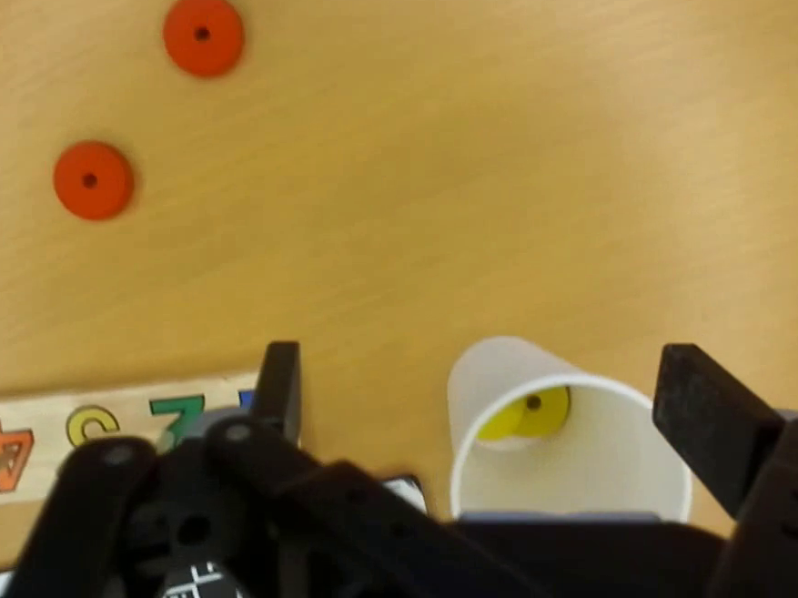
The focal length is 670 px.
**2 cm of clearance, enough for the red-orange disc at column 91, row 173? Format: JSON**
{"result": false}

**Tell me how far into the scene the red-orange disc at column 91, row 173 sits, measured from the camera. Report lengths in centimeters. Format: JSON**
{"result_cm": 32.1}

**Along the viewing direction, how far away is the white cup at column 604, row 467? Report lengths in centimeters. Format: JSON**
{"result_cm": 29.7}

